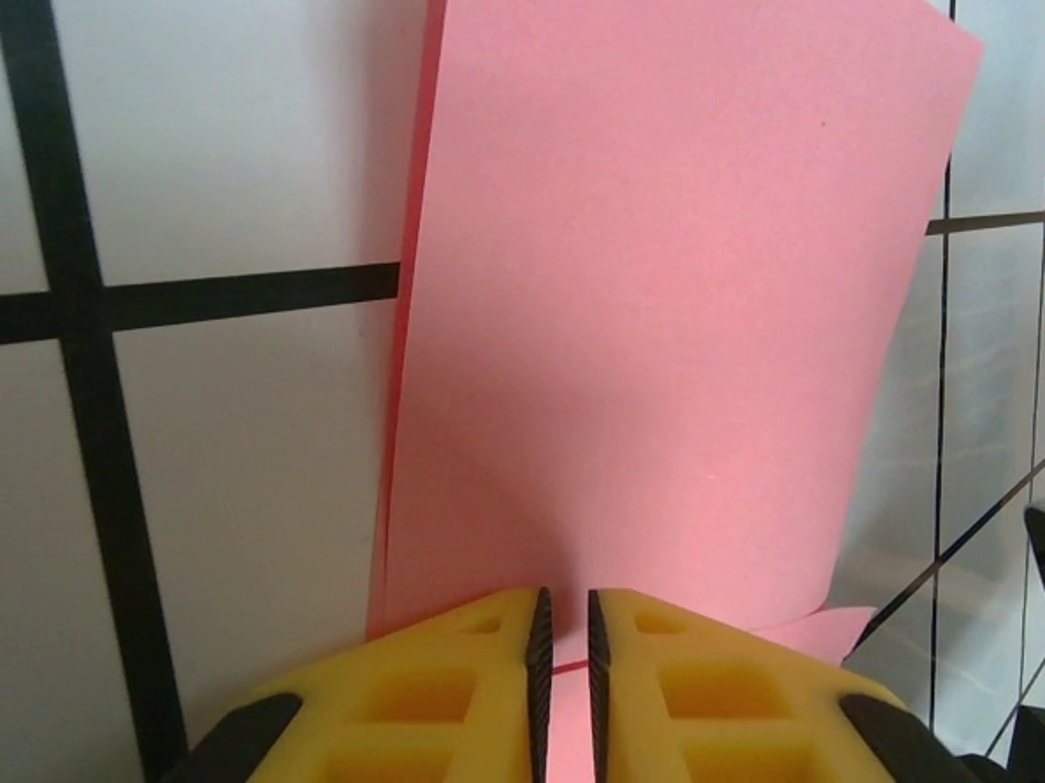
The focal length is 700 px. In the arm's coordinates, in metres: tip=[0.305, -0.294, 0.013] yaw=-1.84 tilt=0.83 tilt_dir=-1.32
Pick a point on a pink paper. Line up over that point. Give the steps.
Pink paper: pixel (692, 137)
Spot straight below the gripper: (542, 606)
Gap right in the image ≈ 0.027 m
Gap up in the image ≈ 0.068 m
Image right, in the arm's axes = (cos(yaw), sin(yaw)) = (cos(-1.84), sin(-1.84)) = (-0.266, -0.964)
Image up, in the arm's axes = (-sin(yaw), cos(yaw)) = (0.964, -0.266)
Move = gap right × image right + gap up × image up = 0.027 × (-0.266, -0.964) + 0.068 × (0.964, -0.266) = (0.058, -0.044) m
New position = tip + move = (0.305, -0.294) + (0.058, -0.044) = (0.363, -0.338) m
Length of the move = √(0.058² + (-0.044)²) = 0.073 m
Lined up before the move (within 0.02 m)? 0.073 ≥ 0.02, so no
